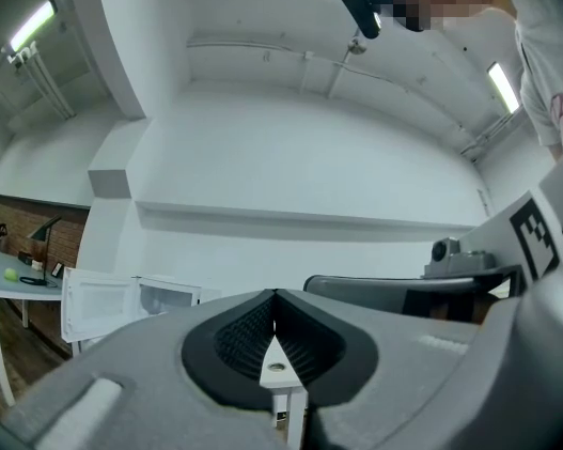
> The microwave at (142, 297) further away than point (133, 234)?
No.
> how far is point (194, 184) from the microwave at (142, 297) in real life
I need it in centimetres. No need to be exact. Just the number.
75
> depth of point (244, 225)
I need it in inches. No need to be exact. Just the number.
44
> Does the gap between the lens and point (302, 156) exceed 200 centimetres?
No.
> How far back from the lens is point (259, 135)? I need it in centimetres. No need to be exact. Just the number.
121
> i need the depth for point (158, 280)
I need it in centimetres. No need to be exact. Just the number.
62
